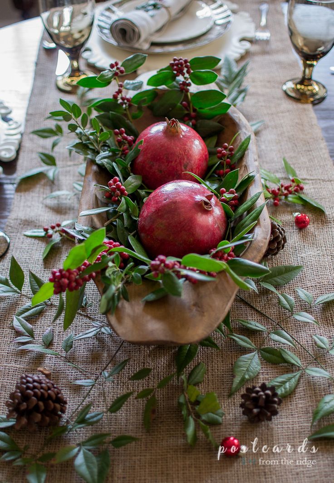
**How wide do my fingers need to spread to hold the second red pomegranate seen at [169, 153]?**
Roughly 8.9 centimeters.

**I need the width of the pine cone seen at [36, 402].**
Roughly 6.0 centimeters.

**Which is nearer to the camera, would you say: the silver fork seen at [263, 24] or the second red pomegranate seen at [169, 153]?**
The second red pomegranate.

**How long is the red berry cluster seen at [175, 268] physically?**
Roughly 6.6 centimeters.

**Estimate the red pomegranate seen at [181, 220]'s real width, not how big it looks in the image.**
Roughly 9.6 centimeters.

